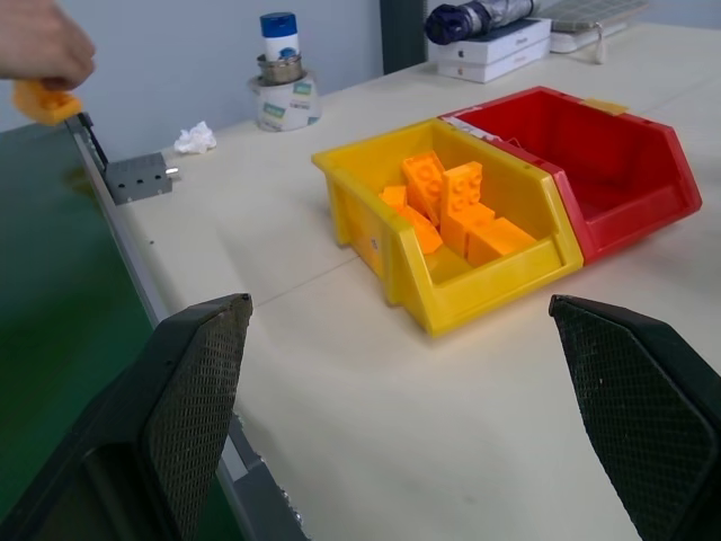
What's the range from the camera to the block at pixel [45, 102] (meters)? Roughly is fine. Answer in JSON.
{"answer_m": 0.42}
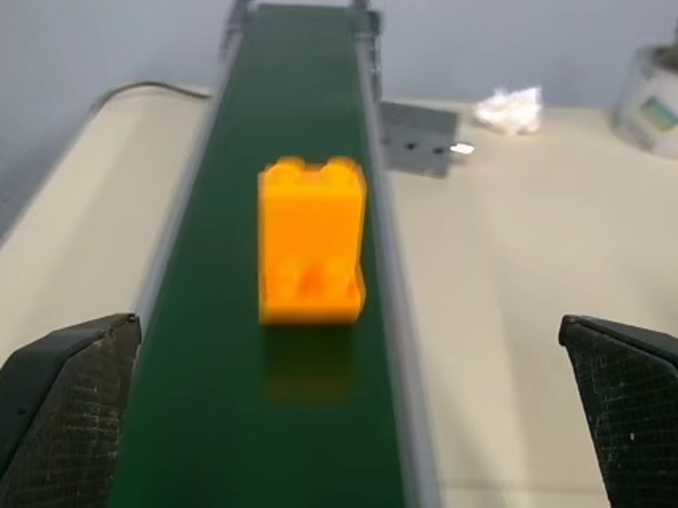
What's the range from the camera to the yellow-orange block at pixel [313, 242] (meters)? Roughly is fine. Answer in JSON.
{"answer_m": 0.19}
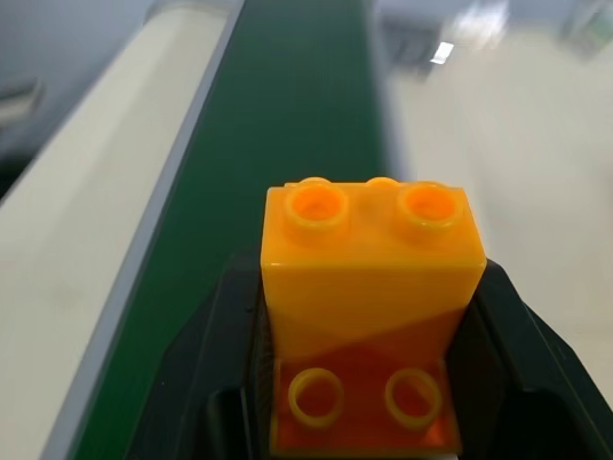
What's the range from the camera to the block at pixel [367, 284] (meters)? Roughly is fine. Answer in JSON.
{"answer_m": 0.07}
